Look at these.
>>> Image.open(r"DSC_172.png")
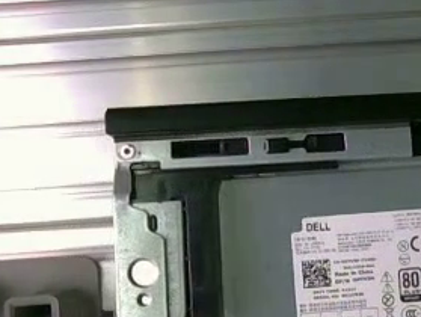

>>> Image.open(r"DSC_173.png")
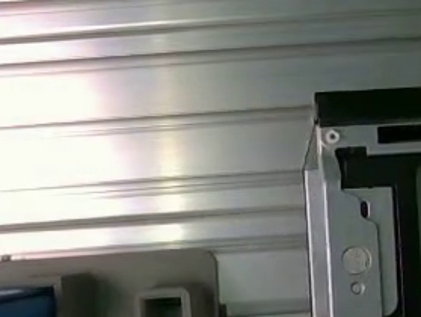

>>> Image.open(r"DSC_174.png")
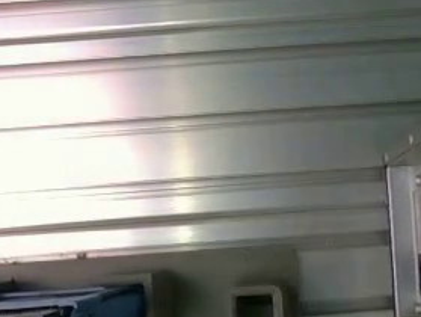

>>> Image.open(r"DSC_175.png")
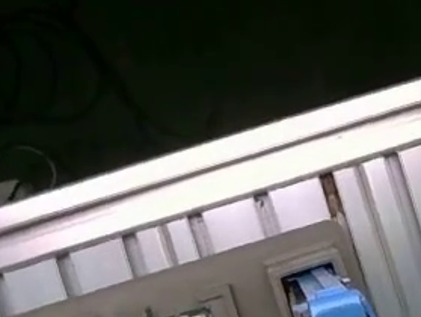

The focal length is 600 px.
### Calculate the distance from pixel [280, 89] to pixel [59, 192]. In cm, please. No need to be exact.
87

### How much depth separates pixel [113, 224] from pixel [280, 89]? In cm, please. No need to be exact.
83

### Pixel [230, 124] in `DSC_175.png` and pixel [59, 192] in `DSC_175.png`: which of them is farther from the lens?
pixel [230, 124] in `DSC_175.png`

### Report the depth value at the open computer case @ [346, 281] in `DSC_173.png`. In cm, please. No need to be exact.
19

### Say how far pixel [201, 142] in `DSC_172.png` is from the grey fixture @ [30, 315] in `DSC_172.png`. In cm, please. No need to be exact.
20

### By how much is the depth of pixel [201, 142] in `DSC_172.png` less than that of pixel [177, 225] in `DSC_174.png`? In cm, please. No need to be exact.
16

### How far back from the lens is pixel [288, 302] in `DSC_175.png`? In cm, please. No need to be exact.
31

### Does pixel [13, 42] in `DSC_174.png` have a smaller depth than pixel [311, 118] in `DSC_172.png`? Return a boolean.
False

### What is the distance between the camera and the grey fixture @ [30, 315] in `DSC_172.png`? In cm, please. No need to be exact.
35

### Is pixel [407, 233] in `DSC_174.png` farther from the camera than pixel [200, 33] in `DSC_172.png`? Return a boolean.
False

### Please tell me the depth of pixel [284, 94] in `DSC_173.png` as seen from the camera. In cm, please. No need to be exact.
38

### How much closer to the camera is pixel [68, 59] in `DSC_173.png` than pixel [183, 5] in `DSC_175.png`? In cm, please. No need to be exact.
82

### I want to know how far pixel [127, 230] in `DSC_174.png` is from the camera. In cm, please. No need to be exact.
38

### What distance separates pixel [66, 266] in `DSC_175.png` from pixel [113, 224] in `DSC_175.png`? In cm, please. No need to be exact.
4

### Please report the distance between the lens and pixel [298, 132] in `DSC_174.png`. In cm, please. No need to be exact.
37

